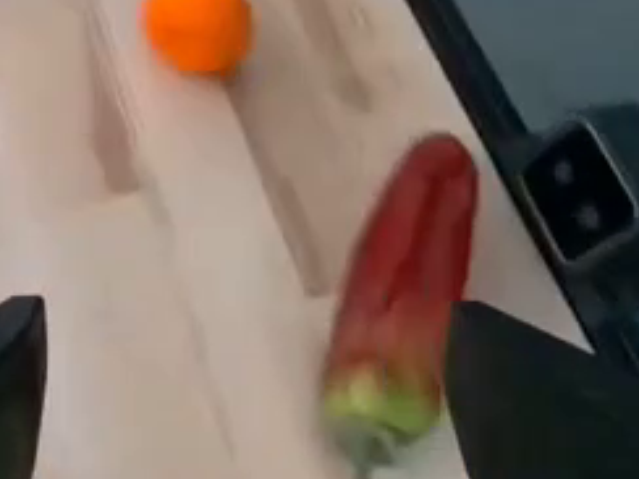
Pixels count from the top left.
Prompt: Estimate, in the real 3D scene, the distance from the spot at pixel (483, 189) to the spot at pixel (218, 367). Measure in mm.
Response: 127 millimetres

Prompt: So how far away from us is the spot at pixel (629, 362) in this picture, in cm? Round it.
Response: 32 centimetres

